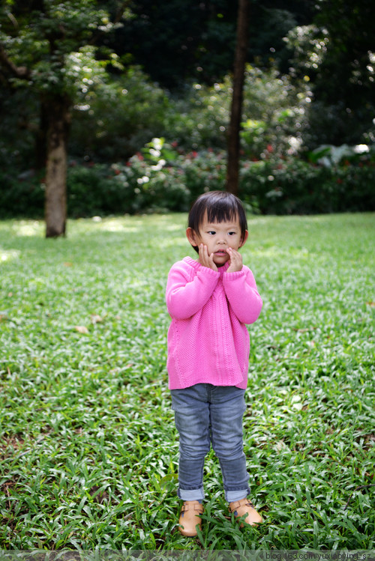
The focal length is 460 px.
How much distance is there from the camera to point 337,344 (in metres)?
3.06

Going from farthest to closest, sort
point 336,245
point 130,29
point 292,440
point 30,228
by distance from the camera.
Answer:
point 130,29 → point 30,228 → point 336,245 → point 292,440

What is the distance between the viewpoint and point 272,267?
5.34 metres

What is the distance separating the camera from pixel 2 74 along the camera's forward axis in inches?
333

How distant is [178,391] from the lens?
1678mm

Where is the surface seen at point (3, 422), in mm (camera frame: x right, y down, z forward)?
(-935, 724, 2320)

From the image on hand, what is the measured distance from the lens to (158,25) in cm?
2181

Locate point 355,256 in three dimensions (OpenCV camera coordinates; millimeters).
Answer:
(2174, -311, 5926)

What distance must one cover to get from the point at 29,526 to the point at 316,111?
1672 cm

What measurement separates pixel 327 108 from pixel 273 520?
1654 centimetres

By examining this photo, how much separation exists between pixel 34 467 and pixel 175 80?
22.9m

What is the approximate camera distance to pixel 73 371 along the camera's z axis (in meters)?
2.85

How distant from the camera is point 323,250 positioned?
6.47 meters

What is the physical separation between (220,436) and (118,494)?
0.54 meters

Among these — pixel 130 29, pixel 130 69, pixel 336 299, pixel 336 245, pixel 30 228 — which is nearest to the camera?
pixel 336 299

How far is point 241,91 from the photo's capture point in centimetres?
840

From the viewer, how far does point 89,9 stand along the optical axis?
6.90m

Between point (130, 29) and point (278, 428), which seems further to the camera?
point (130, 29)

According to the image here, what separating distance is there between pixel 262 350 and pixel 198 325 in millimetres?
1486

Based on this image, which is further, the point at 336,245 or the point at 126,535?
the point at 336,245

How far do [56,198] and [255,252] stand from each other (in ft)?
11.9

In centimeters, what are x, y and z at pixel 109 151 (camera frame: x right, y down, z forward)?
(-260, -432, 1529)

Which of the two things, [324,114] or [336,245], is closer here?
[336,245]
